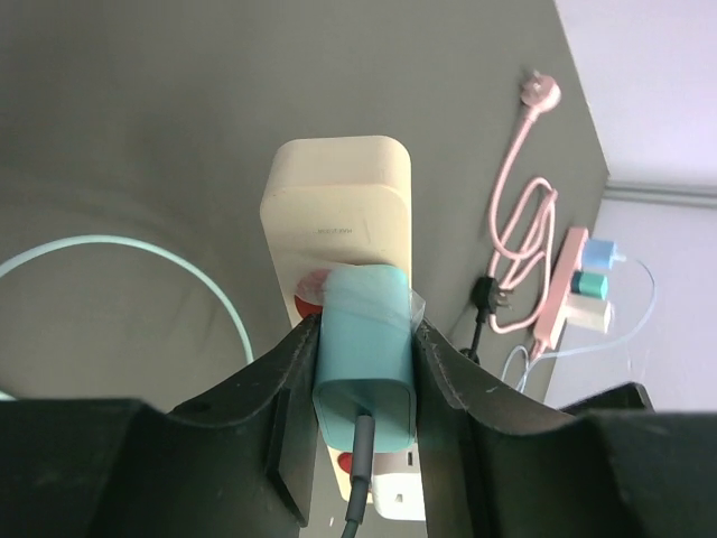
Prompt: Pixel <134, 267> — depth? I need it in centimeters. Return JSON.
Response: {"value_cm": 20.2}

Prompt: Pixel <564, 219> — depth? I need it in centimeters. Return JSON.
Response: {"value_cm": 67.9}

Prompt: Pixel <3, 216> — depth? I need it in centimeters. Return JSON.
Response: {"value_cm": 16.2}

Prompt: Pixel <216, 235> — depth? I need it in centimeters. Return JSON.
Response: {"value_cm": 23.0}

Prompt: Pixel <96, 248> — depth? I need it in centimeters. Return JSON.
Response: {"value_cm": 18.8}

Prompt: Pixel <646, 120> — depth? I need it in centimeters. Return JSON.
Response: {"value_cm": 65.4}

